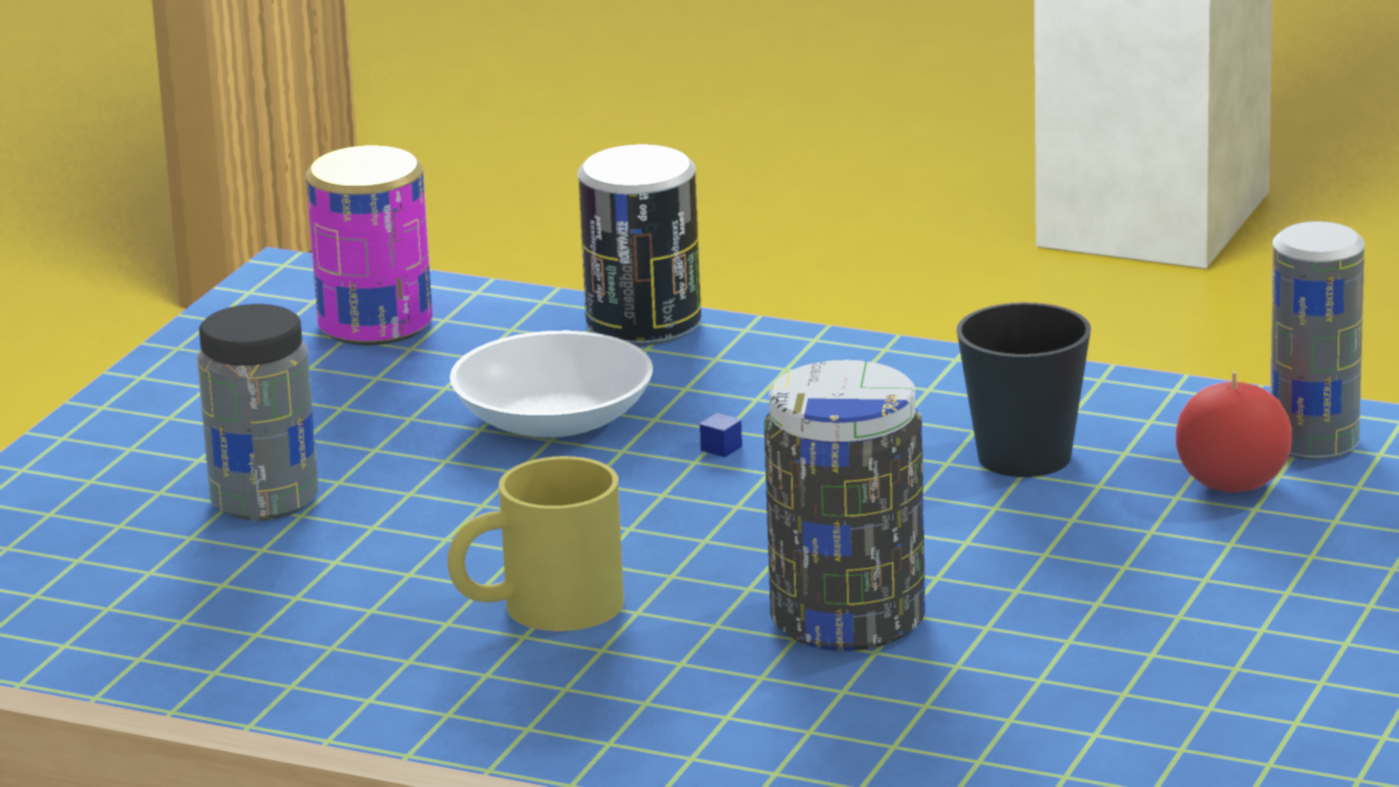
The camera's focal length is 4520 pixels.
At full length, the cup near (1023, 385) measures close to 11 cm.
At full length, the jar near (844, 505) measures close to 16 cm.
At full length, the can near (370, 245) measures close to 13 cm.
